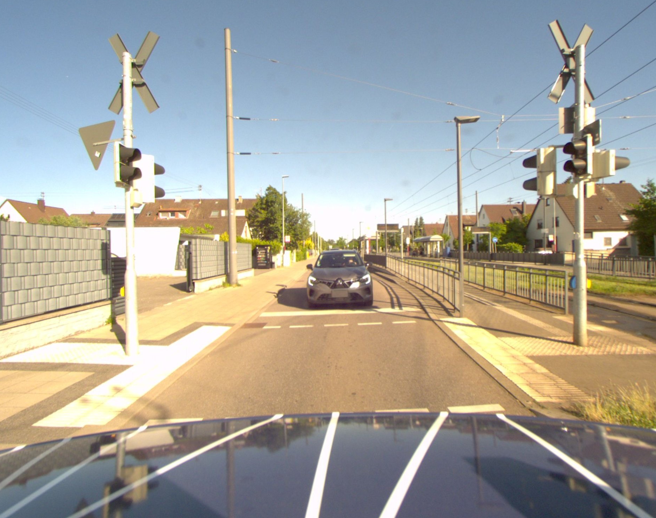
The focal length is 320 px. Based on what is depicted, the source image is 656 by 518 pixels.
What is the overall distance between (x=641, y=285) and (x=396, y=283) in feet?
29.8

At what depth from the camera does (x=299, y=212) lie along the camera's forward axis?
39.5 metres

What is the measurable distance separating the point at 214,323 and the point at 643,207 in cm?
2625

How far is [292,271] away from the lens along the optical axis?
25287mm

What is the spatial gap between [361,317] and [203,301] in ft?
17.5

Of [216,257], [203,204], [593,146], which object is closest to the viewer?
[593,146]

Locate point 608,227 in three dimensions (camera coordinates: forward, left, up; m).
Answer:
(37.00, -33.19, 3.68)

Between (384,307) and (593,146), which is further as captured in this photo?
(384,307)

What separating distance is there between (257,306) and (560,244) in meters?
44.1

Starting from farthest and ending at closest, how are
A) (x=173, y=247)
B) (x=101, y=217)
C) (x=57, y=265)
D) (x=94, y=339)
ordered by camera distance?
(x=101, y=217)
(x=173, y=247)
(x=94, y=339)
(x=57, y=265)

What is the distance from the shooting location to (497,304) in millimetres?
8887

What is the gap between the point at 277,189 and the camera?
41718mm

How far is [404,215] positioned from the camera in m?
51.8

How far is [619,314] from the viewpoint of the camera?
743cm

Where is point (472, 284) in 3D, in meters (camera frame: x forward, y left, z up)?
(13.10, -5.95, -1.04)

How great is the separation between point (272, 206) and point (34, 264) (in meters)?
37.0

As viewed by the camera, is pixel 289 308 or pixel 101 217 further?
pixel 101 217

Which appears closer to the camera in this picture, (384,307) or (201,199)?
(384,307)

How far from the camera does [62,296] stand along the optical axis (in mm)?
5633

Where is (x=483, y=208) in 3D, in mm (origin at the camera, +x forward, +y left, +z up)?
(60008, -29695, 9654)

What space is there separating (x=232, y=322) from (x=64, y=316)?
124 inches

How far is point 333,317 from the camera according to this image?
8009mm

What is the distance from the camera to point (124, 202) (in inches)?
182
